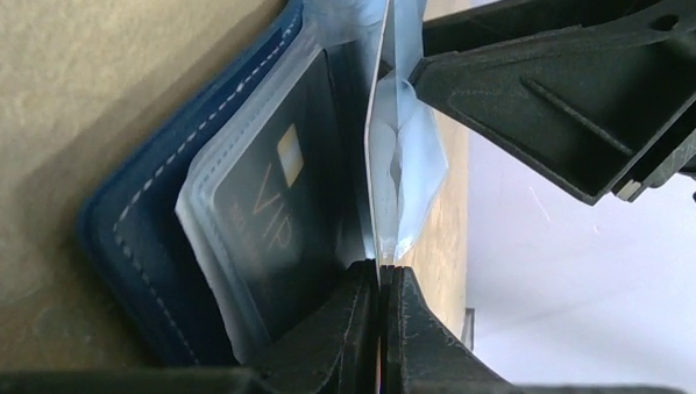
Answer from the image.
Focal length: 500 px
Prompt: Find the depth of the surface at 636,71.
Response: It's about 15.0 centimetres away.

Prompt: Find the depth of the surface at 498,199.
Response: It's about 64.5 centimetres away.

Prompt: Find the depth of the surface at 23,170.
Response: It's about 6.6 centimetres away.

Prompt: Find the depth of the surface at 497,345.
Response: It's about 78.1 centimetres away.

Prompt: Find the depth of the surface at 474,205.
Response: It's about 66.0 centimetres away.

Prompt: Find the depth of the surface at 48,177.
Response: It's about 6.9 centimetres away.

